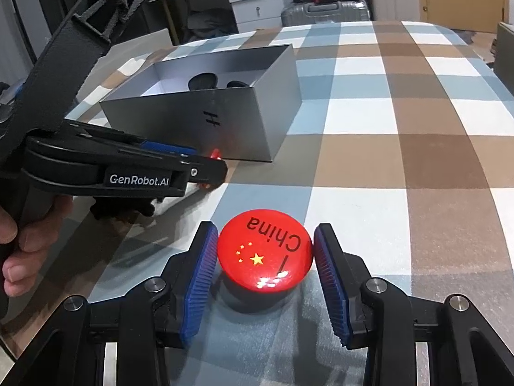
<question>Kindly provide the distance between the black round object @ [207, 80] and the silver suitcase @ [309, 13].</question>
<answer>51.4 inches or so.</answer>
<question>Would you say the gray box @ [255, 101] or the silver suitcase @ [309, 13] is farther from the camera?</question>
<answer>My answer is the silver suitcase.</answer>
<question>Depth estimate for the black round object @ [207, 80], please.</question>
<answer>That's 10.4 inches.</answer>
